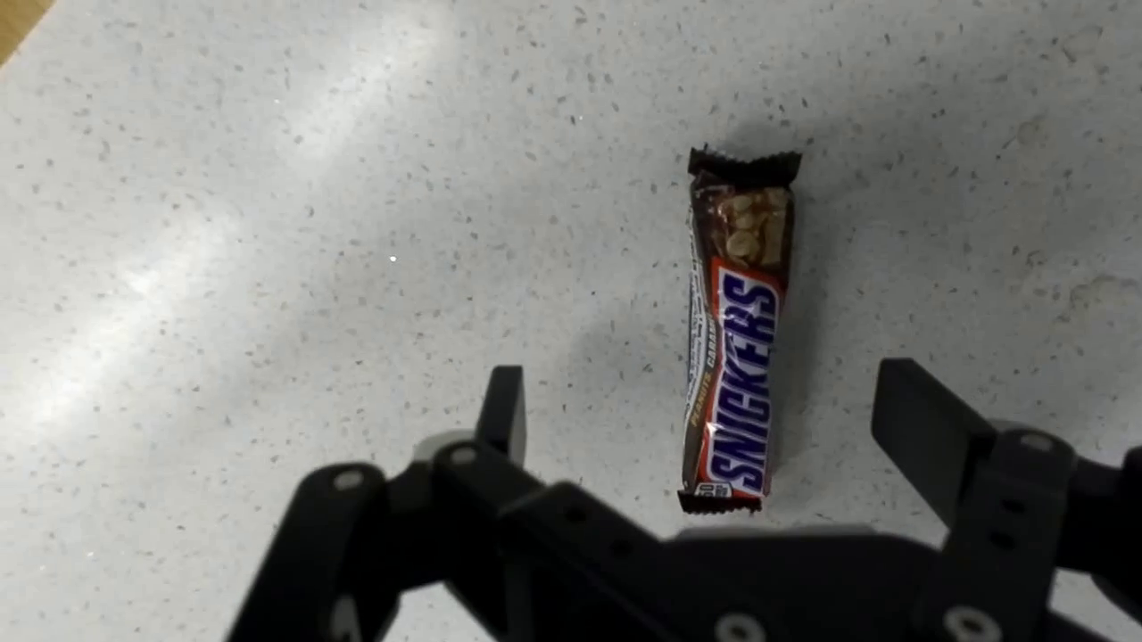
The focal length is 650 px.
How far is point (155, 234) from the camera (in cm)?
22.4
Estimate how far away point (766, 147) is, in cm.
21.2
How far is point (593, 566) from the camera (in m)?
0.080
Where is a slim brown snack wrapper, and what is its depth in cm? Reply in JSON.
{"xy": [743, 215], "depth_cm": 19.4}
